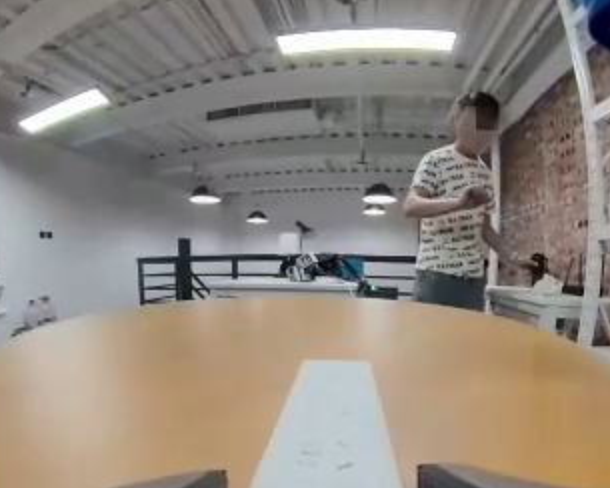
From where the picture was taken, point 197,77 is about 311 cm away.
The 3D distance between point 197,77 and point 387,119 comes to 222 cm.
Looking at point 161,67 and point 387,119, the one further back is point 387,119.
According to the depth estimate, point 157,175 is 483 cm from the camera.
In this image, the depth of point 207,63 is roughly 289 cm.
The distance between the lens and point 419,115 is 360 cm.
